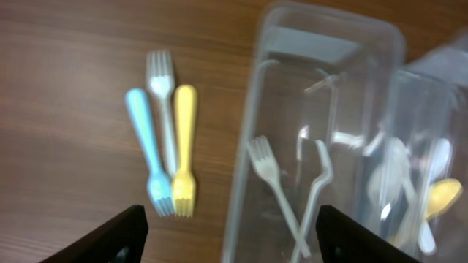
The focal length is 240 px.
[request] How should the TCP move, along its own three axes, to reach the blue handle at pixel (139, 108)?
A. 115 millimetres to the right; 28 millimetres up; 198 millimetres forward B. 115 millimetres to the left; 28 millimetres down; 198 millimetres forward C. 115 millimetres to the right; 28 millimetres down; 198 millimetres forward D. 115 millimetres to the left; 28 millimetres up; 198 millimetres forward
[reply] B
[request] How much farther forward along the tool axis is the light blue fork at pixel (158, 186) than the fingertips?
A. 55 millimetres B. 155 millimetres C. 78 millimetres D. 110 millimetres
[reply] B
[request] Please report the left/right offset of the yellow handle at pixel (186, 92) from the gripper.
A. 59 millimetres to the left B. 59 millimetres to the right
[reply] A
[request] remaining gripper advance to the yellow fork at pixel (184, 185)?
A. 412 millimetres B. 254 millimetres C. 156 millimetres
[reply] C
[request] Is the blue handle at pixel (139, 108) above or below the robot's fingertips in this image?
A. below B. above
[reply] B
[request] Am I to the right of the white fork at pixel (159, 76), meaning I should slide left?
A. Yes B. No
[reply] A
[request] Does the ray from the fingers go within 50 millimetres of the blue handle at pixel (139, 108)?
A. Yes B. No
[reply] B
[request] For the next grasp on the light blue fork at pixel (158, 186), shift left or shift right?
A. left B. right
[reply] A
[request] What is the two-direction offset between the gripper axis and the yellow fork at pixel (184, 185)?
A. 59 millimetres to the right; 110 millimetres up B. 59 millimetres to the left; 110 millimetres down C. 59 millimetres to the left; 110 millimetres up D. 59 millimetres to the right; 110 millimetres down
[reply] B
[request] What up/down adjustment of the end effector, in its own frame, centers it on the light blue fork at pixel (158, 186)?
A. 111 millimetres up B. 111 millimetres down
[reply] B
